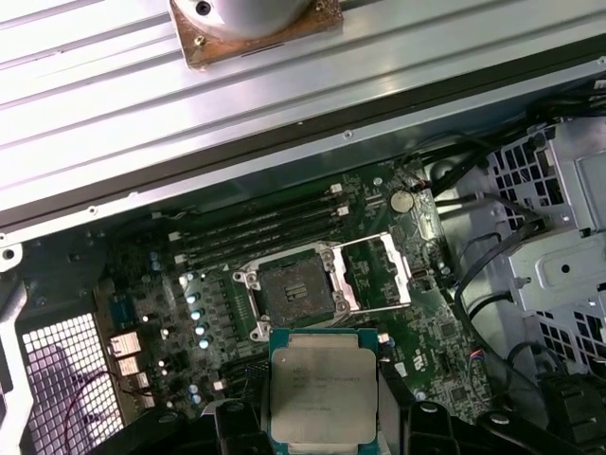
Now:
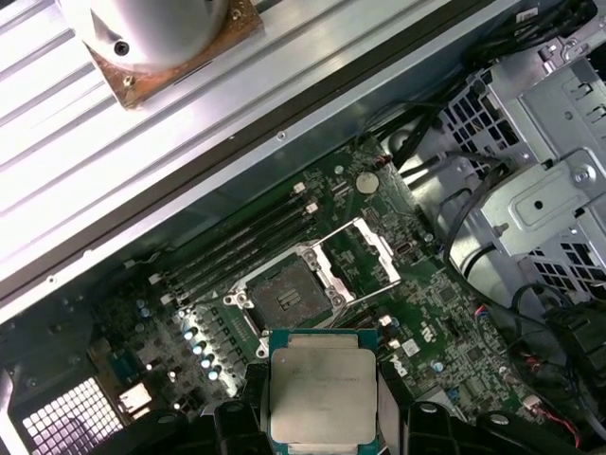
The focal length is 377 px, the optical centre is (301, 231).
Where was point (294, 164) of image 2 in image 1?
[338, 164]
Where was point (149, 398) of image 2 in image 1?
[138, 348]
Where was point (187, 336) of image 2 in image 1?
[189, 299]
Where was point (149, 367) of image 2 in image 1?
[145, 319]
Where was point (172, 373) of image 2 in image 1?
[165, 331]
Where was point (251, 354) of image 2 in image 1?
[245, 334]
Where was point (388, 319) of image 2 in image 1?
[386, 338]
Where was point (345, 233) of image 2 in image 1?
[366, 244]
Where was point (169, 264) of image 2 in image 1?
[190, 226]
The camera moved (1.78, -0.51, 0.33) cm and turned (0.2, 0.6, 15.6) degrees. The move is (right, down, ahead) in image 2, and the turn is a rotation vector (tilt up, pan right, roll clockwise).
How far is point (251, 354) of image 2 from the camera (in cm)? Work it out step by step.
In image 1: (245, 334)
Lens distortion: small
With the camera's turn undone = (245, 334) rotated by (-0.2, -0.6, -15.6) degrees = (271, 347)
Disparity in x = 271 - 251 = 20 px
Pixels from centre = 271 - 301 = -30 px
Depth = (focal length * move right - pixels from centre * move ahead) / disparity = (377 * 1.78 - (-30) * 0.33) / 20 = (671.06 - (-9.9)) / 20 = 680.96 / 20 = 34.0 cm
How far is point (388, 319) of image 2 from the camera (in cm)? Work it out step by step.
In image 1: (386, 338)
Lens distortion: small
With the camera's turn undone = (386, 338) rotated by (-0.2, -0.6, -15.6) degrees = (408, 313)
Disparity in x = 408 - 388 = 20 px
Pixels from centre = 408 - 301 = 107 px
Depth = (focal length * move right - pixels from centre * move ahead) / disparity = (377 * 1.78 - 107 * 0.33) / 20 = (671.06 - 35.31) / 20 = 635.75 / 20 = 31.8 cm
